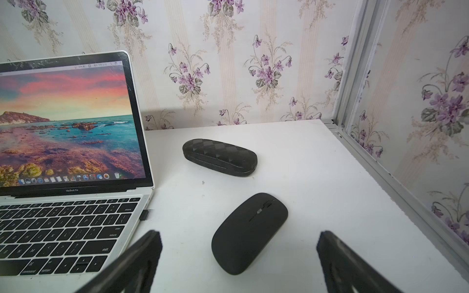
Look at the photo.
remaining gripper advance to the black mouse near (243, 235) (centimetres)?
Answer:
6.9 centimetres
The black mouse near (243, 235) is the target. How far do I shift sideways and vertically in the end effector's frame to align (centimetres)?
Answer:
right by 0.7 centimetres, then down by 8.9 centimetres
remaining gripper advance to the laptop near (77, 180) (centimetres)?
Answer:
16.9 centimetres
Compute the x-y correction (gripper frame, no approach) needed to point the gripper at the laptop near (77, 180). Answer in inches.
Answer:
left by 11.2 inches, then down by 3.7 inches
